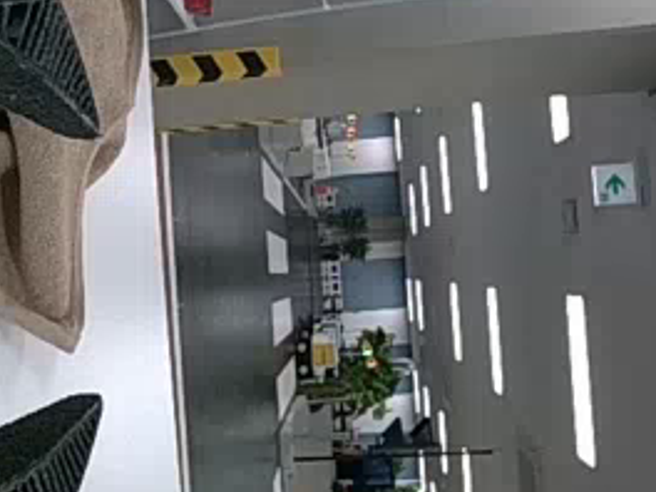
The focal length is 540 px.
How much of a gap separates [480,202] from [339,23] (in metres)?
5.043

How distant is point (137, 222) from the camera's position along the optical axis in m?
0.605

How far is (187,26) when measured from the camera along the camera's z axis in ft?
7.017

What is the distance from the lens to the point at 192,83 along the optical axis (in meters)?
2.285

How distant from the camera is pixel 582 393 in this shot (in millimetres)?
3996

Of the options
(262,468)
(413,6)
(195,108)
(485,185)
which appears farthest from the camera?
(485,185)

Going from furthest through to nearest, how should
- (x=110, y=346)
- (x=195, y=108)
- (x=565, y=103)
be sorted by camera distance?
(x=565, y=103) > (x=195, y=108) > (x=110, y=346)

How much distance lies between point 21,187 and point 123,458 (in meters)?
0.299

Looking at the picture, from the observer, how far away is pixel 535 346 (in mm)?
5094

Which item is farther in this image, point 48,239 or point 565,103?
point 565,103

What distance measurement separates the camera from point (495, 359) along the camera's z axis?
6.399 meters

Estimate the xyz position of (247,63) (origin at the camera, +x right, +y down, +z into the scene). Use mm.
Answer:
(-336, -753, 2241)

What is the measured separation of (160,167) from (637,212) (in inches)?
108.57

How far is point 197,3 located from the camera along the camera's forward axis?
6.779 ft

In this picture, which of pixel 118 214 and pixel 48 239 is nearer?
pixel 48 239

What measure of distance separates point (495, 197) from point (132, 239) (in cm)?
599.3

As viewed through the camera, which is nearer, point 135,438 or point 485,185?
point 135,438

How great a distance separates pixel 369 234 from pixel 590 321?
6.374m

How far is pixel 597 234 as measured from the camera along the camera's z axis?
3.666 meters

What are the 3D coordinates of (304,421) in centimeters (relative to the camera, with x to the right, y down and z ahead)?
(-37.7, 274.6, 834.9)

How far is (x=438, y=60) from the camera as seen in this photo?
2323 millimetres

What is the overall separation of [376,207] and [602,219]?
677.5cm

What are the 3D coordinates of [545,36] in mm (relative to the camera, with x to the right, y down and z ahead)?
(855, -827, 2172)
